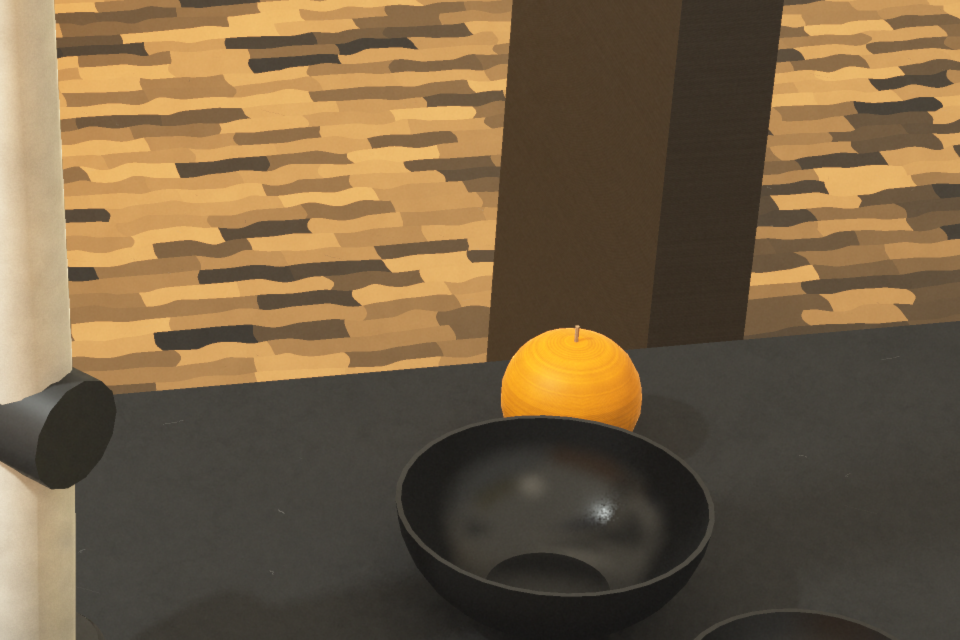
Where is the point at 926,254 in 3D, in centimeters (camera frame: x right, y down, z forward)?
(49.6, -7.3, 366.2)

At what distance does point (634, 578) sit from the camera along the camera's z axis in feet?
6.061

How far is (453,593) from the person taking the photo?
1.765 metres

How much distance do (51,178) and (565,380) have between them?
445 millimetres

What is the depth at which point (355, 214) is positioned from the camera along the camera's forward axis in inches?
144.11

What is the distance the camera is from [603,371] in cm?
191.5

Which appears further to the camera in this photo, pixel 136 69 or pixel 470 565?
pixel 136 69

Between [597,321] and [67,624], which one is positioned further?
[597,321]

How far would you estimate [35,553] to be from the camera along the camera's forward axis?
1.663 m

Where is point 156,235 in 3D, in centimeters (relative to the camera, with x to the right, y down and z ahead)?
(-35.2, -9.2, 359.4)

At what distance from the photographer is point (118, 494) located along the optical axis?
6.236 feet

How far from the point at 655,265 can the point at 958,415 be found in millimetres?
747

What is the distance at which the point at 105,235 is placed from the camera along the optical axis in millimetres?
3587

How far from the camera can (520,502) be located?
1.885m

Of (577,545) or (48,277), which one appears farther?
(577,545)

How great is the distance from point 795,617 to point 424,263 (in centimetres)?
184.0

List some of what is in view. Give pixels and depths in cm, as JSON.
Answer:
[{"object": "bowl", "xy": [553, 524], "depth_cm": 188.2}]

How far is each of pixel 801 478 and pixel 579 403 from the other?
15.0cm
